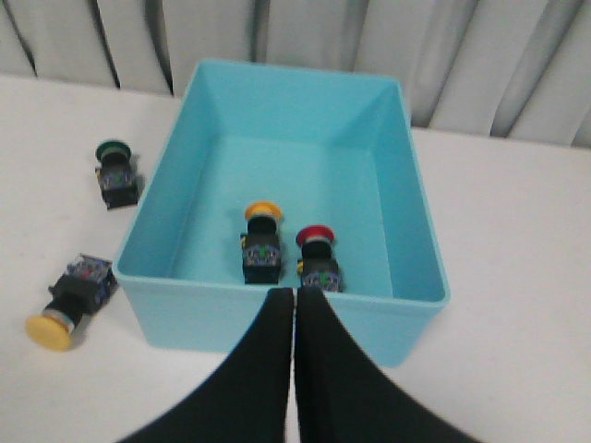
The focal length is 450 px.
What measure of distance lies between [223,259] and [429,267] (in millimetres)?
206

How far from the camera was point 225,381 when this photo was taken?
72 millimetres

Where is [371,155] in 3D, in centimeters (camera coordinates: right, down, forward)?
(10.3, -7.2, 59.4)

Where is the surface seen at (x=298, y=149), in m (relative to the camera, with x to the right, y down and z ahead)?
(0.008, -0.081, 0.594)

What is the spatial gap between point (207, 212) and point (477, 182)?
344mm

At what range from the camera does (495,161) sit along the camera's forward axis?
0.619 m

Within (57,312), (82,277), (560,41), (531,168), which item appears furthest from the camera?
(531,168)

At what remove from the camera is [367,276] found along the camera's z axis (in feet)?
1.499

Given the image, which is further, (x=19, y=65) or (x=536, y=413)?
(x=19, y=65)

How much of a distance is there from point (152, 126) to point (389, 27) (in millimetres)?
324

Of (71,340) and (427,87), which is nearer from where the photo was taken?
(71,340)

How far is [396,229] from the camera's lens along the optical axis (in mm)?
456

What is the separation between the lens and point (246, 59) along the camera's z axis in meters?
0.582

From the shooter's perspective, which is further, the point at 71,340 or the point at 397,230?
the point at 397,230

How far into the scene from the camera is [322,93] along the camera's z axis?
21.55 inches

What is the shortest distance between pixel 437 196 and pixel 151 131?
37.5 centimetres

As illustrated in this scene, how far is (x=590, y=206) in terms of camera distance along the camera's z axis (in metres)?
0.575

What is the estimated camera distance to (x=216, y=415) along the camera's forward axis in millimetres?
62

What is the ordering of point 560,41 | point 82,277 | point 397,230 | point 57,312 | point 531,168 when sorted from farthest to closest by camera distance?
point 531,168
point 560,41
point 397,230
point 82,277
point 57,312

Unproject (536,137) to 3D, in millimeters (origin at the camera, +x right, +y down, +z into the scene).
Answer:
(344, -103, 648)

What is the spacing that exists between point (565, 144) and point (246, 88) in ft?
1.502

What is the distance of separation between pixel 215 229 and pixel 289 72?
7.95 inches

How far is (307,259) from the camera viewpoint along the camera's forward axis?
0.429m
